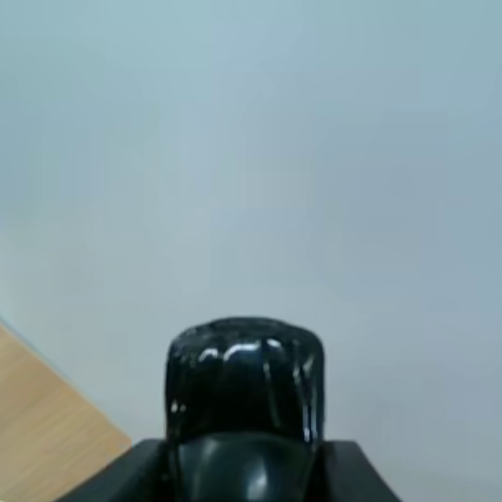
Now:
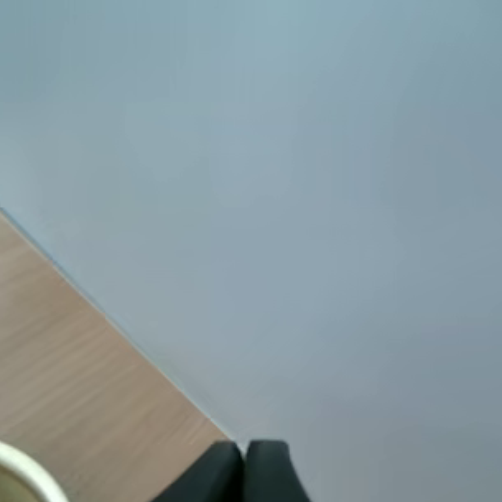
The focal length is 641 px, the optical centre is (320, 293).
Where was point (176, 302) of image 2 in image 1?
[143, 374]
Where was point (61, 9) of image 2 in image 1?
[47, 157]
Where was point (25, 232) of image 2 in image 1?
[8, 325]
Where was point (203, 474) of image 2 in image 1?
on the gripper
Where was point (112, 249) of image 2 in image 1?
[88, 334]
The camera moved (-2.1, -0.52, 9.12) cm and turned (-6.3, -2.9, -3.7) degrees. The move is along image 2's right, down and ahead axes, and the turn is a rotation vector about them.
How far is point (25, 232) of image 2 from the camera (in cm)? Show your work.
Same point in image 1: (8, 325)
Lens distortion: small
With the camera's turn undone = (8, 325) rotated by (6.3, 2.9, 3.7) degrees = (47, 236)
Disparity in x = 47 - 25 = 22 px
Pixels from centre = 47 - 320 = -273 px
Depth = (focal length · move right - pixels from centre · move ahead) / disparity = (641 · (-2.1) - (-273) · 9.12) / 22 = (-1346.1 - (-2489.76)) / 22 = 1143.66 / 22 = 52.0 cm
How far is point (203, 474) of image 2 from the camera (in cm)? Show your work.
Same point in image 1: it moves with the camera, so can't triangulate
Depth ≈ 9.8 cm
